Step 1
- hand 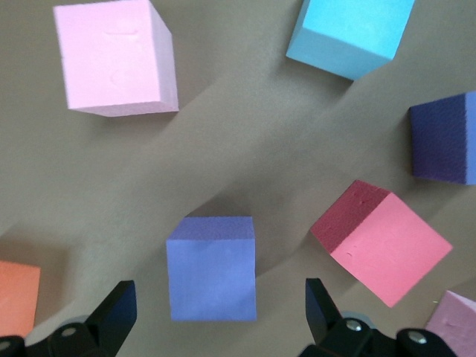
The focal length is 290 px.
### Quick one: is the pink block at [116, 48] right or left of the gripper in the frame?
left

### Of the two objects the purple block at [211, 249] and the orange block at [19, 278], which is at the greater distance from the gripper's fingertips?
the orange block

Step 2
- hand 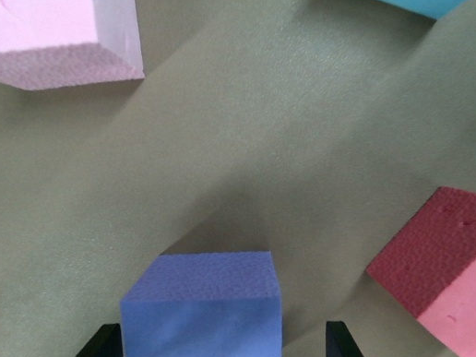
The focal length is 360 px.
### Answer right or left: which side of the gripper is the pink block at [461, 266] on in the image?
right

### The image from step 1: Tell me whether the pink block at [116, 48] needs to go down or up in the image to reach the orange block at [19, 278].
down

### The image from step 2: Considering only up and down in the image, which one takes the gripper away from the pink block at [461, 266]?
down

